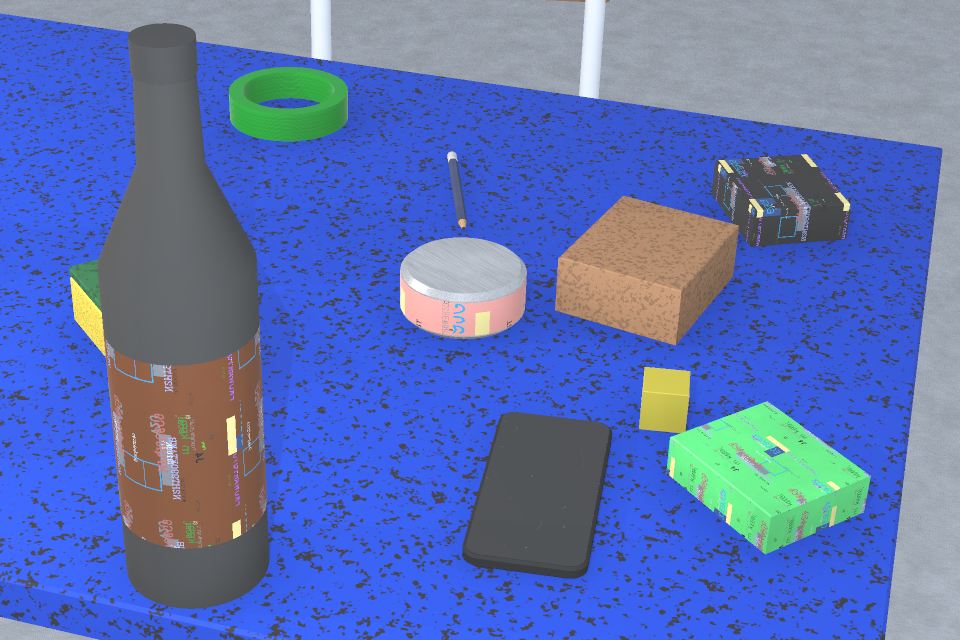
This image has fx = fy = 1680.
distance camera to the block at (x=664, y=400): 40.0 inches
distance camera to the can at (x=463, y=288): 43.3 inches
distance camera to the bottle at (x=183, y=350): 31.2 inches
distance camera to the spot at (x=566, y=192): 51.3 inches
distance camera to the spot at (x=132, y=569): 34.7 inches
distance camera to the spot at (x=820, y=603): 35.2 inches
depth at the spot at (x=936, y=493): 99.8 inches
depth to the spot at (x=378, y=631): 34.0 inches
